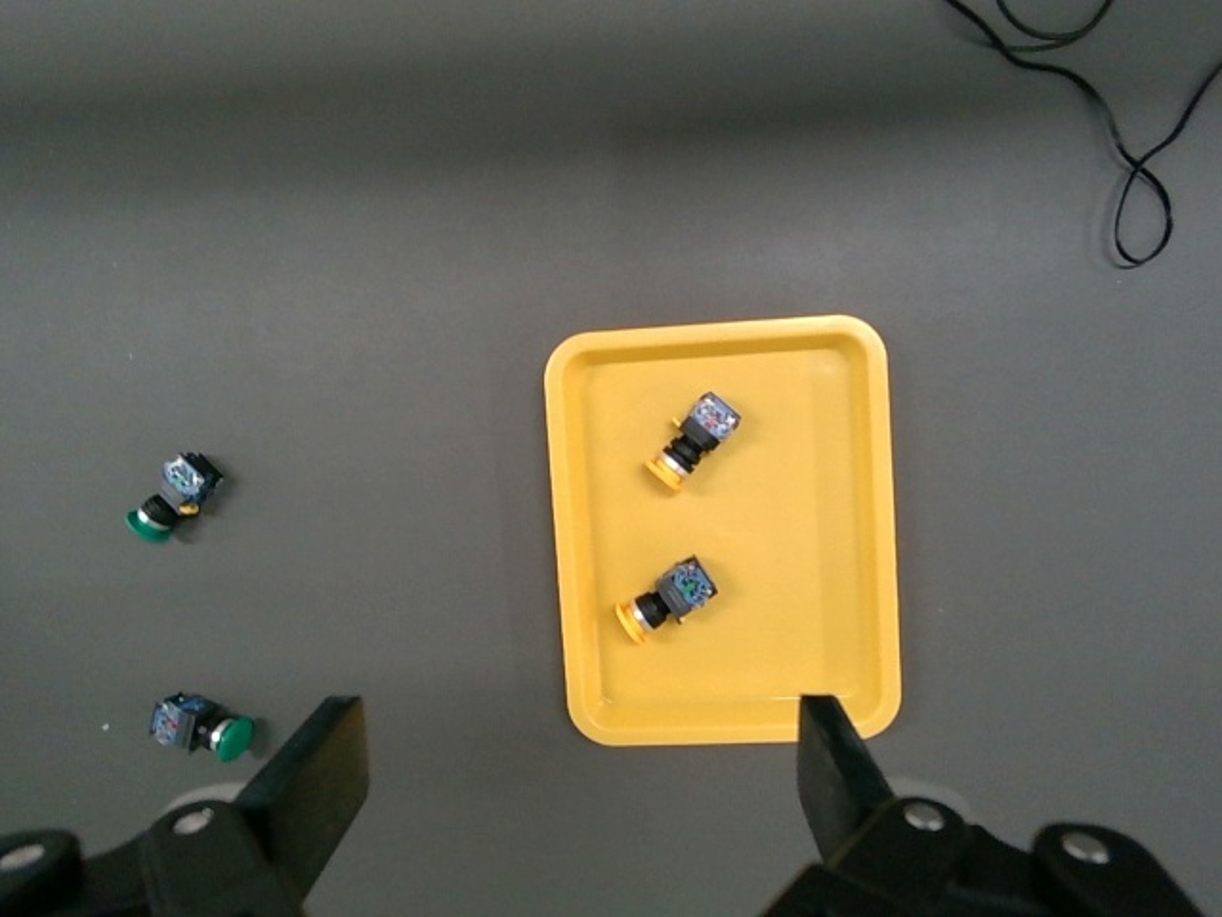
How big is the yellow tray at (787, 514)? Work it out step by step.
True size: about 32.9 cm
Edge pixels: (712, 326), (740, 741)
Size in pixels = sqrt((740 - 712)^2 + (741 - 326)^2) = 416 px
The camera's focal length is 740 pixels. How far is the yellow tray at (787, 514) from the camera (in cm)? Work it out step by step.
Distance = focal length * true size / size in pixels = 740 * 32.9 / 416 = 58.5 cm
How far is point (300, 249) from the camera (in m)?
0.628
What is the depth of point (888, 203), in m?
0.578
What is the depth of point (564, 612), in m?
0.603
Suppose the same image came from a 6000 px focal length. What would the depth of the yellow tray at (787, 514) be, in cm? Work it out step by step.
Distance = focal length * true size / size in pixels = 6000 * 32.9 / 416 = 474.5 cm
